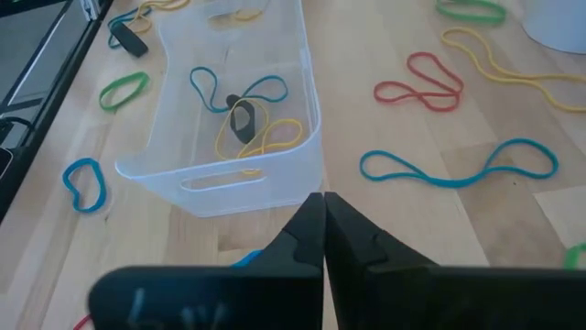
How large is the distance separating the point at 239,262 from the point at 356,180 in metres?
0.112

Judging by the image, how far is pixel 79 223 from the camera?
0.274m

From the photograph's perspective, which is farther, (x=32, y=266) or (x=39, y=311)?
(x=32, y=266)

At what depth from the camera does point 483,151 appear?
9.27 inches

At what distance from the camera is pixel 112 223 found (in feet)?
0.875

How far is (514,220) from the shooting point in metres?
0.203

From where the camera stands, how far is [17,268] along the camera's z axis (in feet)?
0.853

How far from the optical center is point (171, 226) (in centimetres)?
25.3

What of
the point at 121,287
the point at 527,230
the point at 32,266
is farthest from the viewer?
the point at 32,266

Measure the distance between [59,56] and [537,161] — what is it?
616 mm

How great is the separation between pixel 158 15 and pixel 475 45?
1.470 ft

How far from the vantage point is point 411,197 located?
0.226 m

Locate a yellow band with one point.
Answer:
(266, 137)

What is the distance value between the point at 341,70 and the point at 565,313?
30.8 centimetres

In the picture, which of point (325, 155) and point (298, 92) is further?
point (298, 92)

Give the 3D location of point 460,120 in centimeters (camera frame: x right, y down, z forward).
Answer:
(14.4, -3.8, 25.6)

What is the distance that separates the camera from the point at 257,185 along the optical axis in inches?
8.18

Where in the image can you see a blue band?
(217, 109)

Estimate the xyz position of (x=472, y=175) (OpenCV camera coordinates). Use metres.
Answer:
(0.137, 0.008, 0.226)
